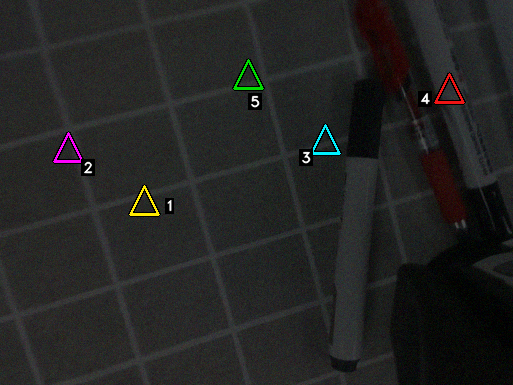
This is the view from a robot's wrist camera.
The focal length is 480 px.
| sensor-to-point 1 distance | 23.8 cm. |
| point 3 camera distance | 24.8 cm. |
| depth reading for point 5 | 24.2 cm. |
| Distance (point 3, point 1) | 9.6 cm. |
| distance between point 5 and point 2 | 9.4 cm. |
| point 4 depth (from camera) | 24.1 cm. |
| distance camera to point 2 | 23.2 cm. |
